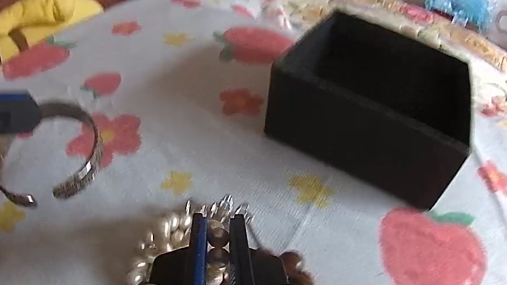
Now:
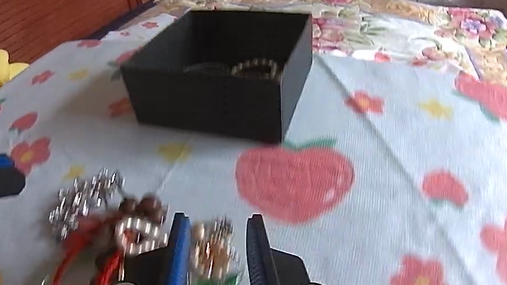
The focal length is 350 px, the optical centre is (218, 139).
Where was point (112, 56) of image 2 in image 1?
[218, 27]
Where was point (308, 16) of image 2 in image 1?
[466, 65]
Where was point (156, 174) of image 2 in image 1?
[289, 215]
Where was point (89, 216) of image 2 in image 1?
hidden
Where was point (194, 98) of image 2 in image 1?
[356, 135]
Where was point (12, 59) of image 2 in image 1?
out of view
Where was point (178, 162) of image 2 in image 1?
[316, 207]
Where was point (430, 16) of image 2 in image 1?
[504, 63]
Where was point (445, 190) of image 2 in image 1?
out of view
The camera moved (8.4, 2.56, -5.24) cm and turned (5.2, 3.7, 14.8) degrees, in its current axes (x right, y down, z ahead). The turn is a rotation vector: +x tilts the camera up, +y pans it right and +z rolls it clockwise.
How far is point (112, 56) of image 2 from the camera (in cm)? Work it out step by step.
Match in image 1: (218, 27)
Lens distortion: too large to triangulate
Depth ≈ 42.2 cm
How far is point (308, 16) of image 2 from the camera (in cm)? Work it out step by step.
Match in image 1: (466, 65)
Lens distortion: too large to triangulate
Depth ≈ 29.4 cm
